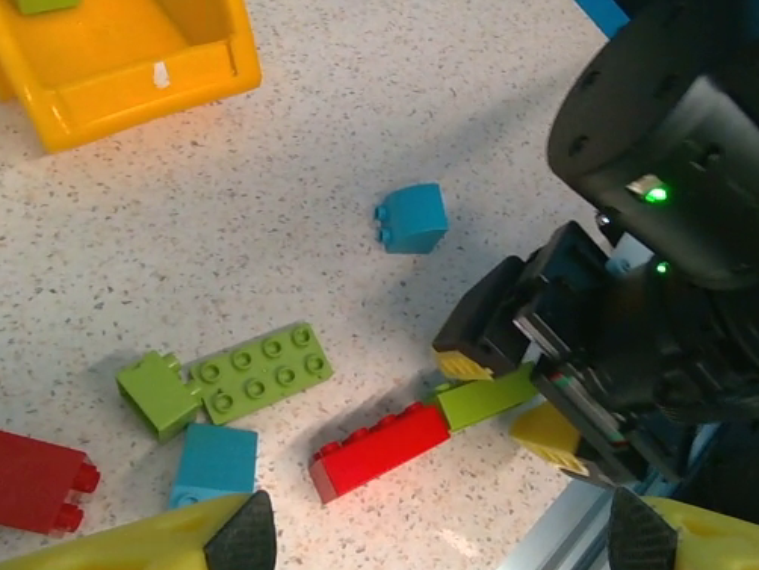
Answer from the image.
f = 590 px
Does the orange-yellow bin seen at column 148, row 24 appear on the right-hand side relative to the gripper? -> No.
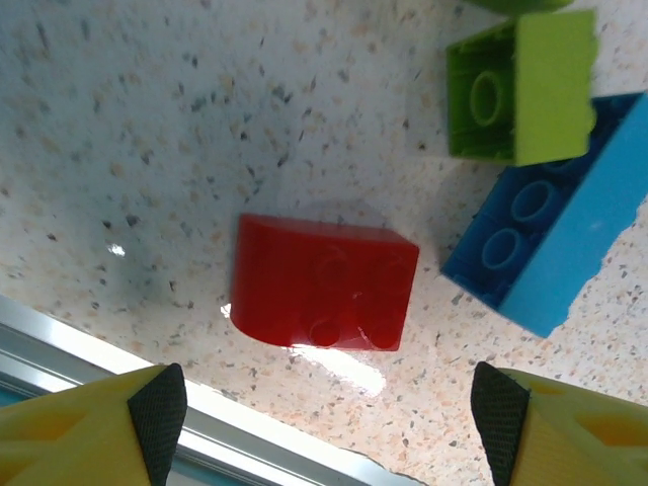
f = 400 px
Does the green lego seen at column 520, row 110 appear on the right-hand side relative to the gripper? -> Yes.
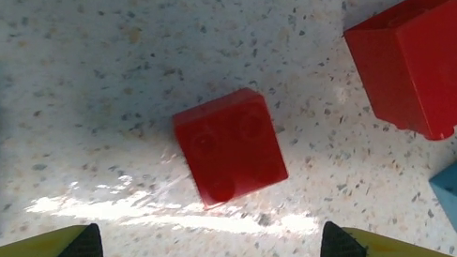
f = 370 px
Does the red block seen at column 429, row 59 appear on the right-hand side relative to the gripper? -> Yes.
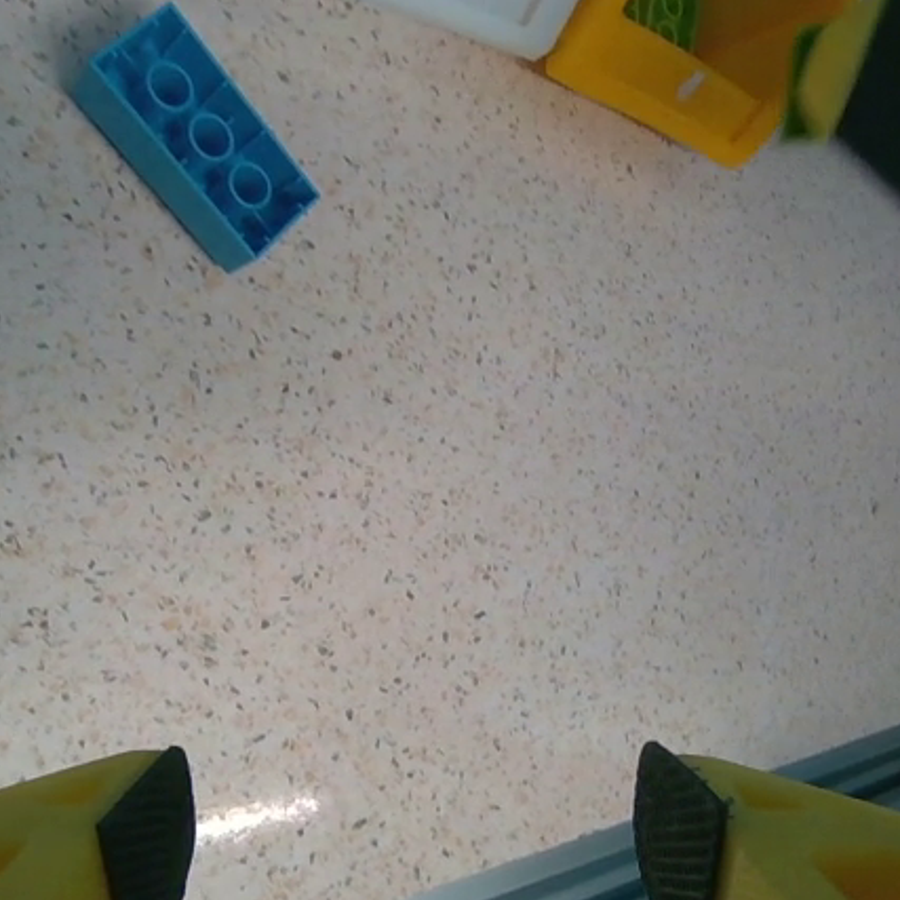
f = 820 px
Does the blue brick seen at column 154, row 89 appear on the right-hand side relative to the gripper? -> No.
